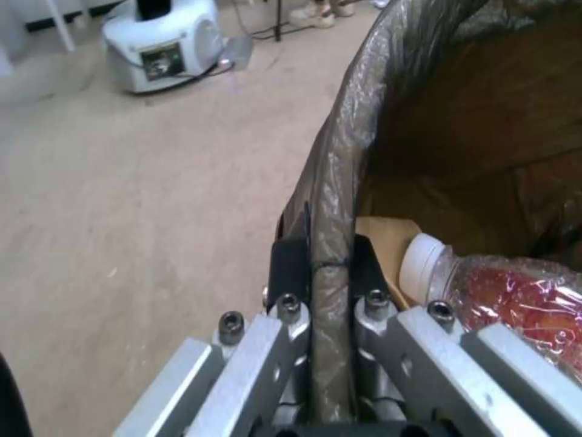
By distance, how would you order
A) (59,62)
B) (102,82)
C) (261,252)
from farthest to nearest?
(59,62) → (102,82) → (261,252)

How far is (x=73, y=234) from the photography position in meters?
0.870

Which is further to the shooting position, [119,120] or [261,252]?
[119,120]

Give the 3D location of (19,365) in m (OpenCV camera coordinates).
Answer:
(-0.591, 0.240, 0.640)

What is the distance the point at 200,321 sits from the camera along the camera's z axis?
2.203ft

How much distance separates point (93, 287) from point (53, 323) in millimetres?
99

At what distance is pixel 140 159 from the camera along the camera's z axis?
1063mm

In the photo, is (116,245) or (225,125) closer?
(116,245)

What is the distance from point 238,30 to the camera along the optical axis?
1734 mm

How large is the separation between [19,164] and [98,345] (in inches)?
33.76

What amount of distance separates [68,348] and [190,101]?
34.43 inches

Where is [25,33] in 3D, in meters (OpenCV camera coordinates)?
(-1.692, -0.897, 1.874)

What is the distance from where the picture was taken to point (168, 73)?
1332mm

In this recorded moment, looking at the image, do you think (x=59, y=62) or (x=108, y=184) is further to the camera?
(x=59, y=62)

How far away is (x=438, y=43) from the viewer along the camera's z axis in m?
0.149

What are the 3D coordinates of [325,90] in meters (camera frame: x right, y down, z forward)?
(0.152, -0.407, 1.233)

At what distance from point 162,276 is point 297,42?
3.901 ft

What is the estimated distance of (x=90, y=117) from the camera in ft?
4.216

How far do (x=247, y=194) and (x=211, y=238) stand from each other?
0.515ft

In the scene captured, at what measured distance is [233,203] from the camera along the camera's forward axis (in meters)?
0.891

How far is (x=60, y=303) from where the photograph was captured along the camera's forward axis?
0.731 metres

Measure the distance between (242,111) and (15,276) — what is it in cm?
81.7

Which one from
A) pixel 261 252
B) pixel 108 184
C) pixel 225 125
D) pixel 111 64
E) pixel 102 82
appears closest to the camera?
pixel 261 252
